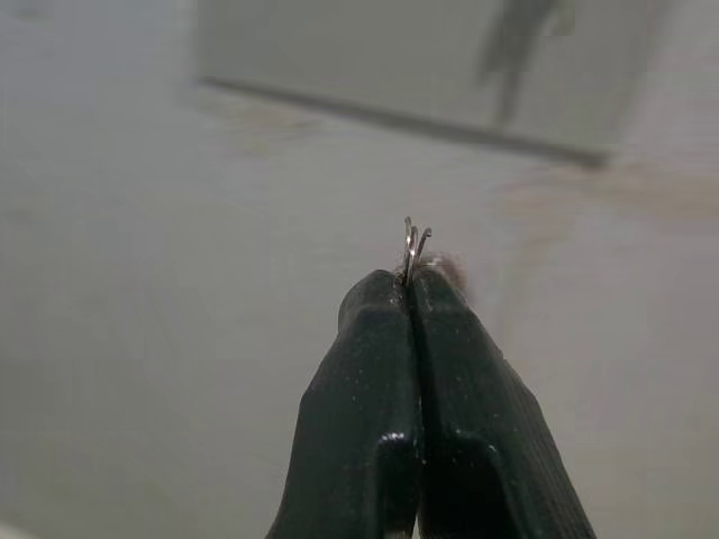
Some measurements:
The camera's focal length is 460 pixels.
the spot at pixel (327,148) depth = 31.3 cm
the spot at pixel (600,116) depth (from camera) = 25.7 cm
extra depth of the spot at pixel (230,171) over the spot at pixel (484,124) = 6.7 cm
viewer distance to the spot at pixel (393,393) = 6.0 cm
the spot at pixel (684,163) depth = 25.7 cm
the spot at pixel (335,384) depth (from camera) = 6.3 cm
